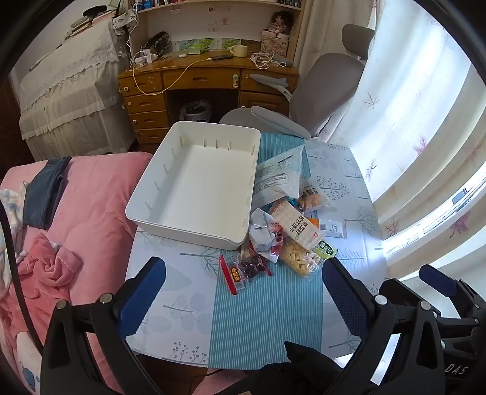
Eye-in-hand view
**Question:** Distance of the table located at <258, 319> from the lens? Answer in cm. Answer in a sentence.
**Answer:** The camera is separated from the table located at <258, 319> by 31.4 centimetres.

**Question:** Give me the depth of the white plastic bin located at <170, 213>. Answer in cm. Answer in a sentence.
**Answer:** In this image, the depth of the white plastic bin located at <170, 213> is roughly 41.6 centimetres.

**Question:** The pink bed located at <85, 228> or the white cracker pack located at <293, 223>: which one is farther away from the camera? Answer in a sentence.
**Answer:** Comparing the pink bed located at <85, 228> with the white cracker pack located at <293, 223>, the object at greater depth is the pink bed.

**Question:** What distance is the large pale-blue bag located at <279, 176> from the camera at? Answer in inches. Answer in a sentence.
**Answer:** The camera is separated from the large pale-blue bag located at <279, 176> by 14.4 inches.

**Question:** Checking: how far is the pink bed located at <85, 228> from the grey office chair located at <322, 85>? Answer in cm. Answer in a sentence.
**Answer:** As the crow flies, the pink bed located at <85, 228> to the grey office chair located at <322, 85> is 110.2 centimetres.

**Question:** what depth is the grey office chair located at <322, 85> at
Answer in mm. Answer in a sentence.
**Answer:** From where the picture was taken, the grey office chair located at <322, 85> is about 637 millimetres away.

